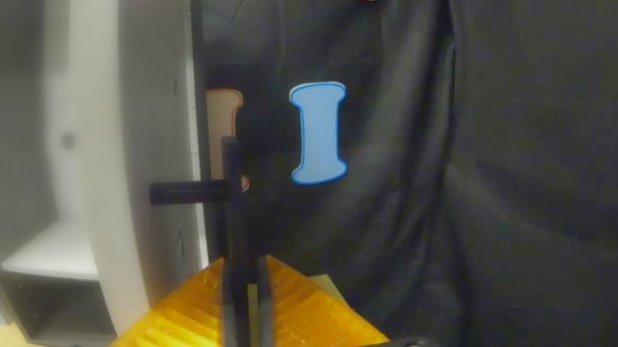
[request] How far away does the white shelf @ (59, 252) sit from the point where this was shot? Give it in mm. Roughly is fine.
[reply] 231 millimetres
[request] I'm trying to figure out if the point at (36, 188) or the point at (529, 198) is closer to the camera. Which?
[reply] The point at (36, 188)
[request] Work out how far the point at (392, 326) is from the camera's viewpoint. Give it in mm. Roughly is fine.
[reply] 595 millimetres
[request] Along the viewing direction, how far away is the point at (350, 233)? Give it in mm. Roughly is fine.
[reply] 515 millimetres
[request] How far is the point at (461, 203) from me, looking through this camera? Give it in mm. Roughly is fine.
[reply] 508 millimetres
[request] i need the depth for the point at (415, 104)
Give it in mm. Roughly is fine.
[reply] 485 millimetres
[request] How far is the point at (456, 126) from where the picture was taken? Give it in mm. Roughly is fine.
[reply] 504 millimetres
